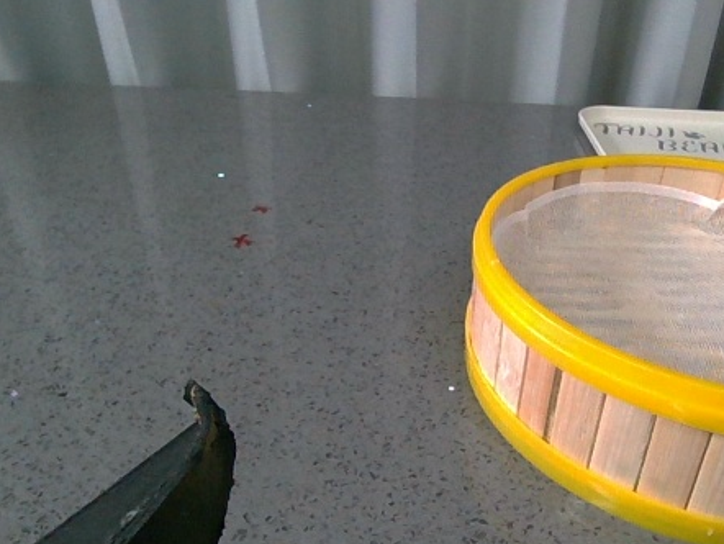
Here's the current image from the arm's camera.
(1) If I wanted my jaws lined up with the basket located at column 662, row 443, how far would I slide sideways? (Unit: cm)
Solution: right 6.4 cm
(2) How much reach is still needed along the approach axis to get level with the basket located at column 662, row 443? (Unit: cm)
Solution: 8.5 cm
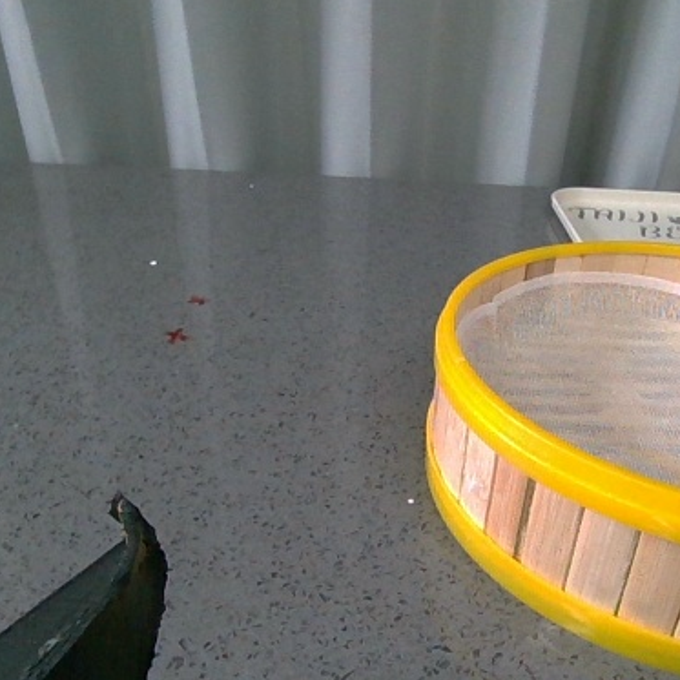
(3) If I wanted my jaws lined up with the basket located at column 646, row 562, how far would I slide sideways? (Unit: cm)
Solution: right 6.5 cm
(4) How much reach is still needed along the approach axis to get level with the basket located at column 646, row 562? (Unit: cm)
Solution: 8.5 cm
